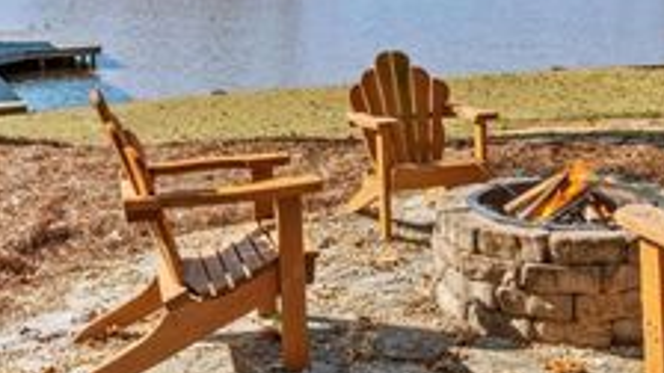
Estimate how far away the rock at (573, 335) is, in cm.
342.6
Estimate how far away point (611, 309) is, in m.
3.40
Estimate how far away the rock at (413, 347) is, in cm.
348.8
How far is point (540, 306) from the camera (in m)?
3.45
